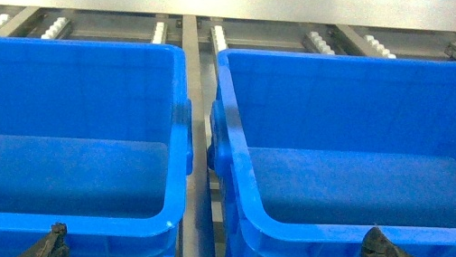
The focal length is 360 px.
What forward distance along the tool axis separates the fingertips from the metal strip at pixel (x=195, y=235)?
Approximately 242 mm.
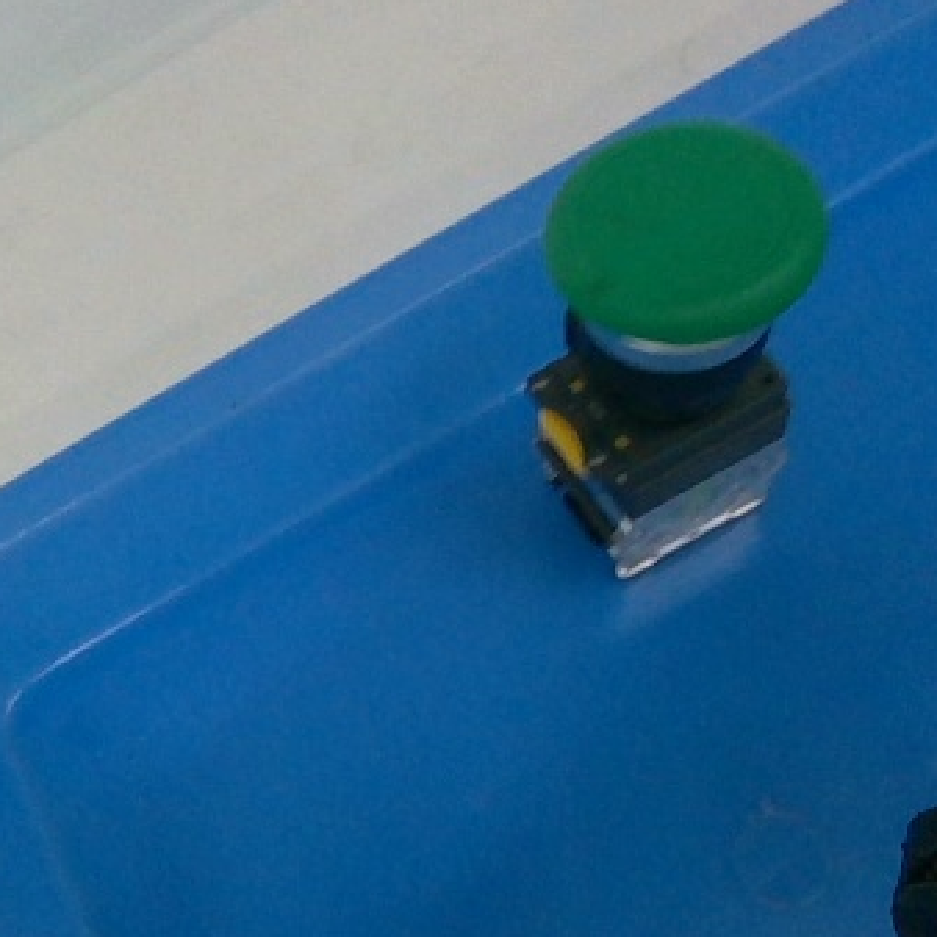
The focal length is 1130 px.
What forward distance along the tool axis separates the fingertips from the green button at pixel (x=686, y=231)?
Approximately 85 mm.
